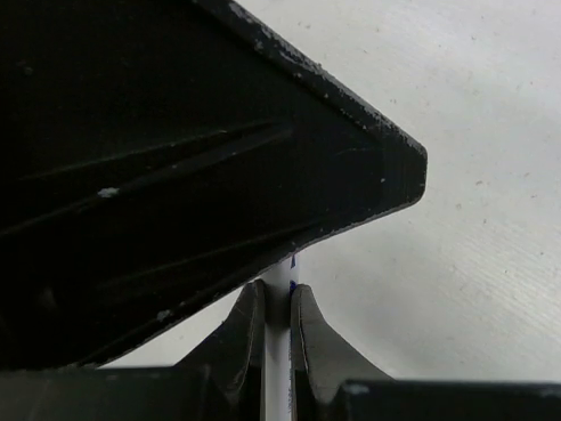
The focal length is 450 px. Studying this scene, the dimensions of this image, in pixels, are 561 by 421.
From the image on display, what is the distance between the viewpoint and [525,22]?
0.284 meters

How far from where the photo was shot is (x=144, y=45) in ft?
0.222

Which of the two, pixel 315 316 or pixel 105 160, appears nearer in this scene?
pixel 105 160

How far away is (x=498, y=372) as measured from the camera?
0.817 ft

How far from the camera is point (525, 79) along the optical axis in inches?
10.90

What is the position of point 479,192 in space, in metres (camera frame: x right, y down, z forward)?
(0.121, -0.011, 0.272)

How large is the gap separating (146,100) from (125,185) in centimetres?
1.5

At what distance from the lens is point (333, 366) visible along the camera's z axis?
0.080m

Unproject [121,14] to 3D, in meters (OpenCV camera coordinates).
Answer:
(-0.023, -0.028, 0.065)

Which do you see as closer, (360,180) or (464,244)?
(360,180)

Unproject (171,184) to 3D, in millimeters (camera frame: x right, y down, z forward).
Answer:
(-19, -5, 78)

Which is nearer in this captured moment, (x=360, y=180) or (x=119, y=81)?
(x=119, y=81)

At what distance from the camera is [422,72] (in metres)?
0.300

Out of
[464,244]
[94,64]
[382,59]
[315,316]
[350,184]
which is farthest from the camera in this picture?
[382,59]

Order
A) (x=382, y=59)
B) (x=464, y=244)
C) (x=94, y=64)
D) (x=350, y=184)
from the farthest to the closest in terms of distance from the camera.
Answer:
(x=382, y=59) > (x=464, y=244) > (x=350, y=184) > (x=94, y=64)

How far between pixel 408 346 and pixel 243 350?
206mm

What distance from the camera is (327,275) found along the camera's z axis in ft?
0.962

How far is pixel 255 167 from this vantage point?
0.081 metres

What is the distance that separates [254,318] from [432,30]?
268 mm

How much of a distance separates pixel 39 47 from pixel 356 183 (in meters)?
0.058

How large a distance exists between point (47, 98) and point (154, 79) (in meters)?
0.016

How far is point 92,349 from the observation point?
0.268ft

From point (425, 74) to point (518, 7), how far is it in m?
0.070
